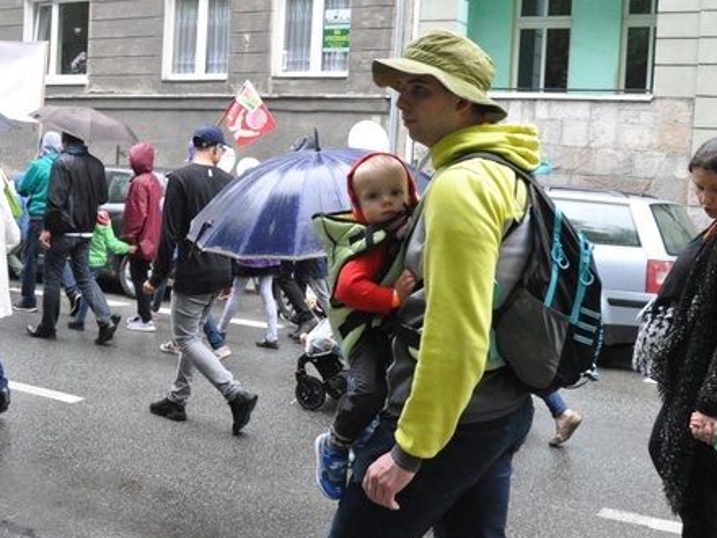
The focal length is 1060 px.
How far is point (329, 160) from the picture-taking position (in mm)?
5726

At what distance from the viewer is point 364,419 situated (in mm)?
2850

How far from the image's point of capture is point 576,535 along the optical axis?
16.5 feet

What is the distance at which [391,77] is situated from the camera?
2.66 meters

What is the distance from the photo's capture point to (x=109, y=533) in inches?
184

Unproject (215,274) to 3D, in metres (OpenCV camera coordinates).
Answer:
(-0.89, 0.04, 6.59)

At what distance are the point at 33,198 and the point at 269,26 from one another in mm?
8280

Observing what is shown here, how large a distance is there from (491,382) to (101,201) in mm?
7704

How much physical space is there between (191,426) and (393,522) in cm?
423

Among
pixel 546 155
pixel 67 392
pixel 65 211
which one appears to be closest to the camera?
pixel 67 392

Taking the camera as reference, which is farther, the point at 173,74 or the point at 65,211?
the point at 173,74

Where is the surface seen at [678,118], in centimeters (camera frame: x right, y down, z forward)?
(443, -210, 1498)

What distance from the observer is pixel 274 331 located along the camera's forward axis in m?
9.68

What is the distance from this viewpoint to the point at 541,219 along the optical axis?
2610 millimetres

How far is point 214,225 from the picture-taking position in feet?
18.3

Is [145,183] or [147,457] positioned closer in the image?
[147,457]

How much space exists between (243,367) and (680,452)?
204 inches

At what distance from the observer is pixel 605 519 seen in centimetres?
532

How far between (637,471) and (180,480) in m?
2.62

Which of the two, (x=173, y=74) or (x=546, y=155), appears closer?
(x=546, y=155)

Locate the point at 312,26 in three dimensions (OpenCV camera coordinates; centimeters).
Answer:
(-78, -409, 1780)

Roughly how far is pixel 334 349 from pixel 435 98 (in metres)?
3.95

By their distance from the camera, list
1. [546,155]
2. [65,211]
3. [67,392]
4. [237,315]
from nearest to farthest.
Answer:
[67,392] → [65,211] → [237,315] → [546,155]
